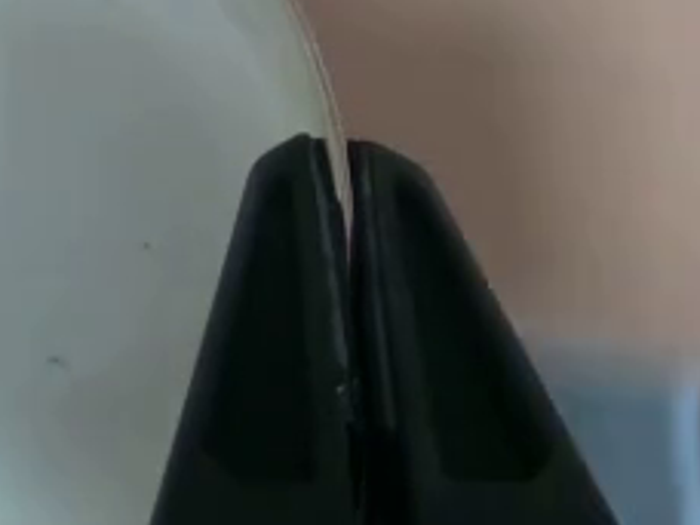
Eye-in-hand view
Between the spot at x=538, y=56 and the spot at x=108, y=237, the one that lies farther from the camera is the spot at x=538, y=56.
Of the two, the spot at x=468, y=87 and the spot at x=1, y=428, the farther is the spot at x=468, y=87.
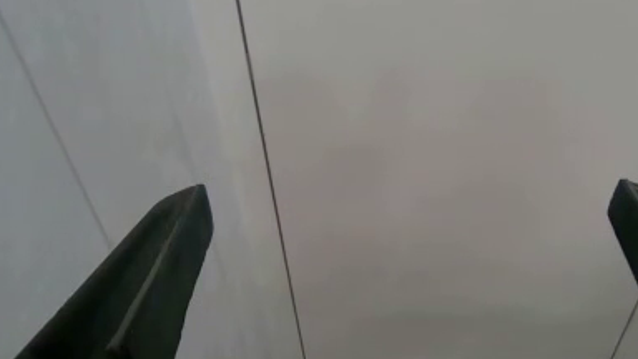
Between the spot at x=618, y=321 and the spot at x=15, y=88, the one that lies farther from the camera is the spot at x=618, y=321.
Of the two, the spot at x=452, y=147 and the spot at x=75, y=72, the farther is the spot at x=452, y=147.
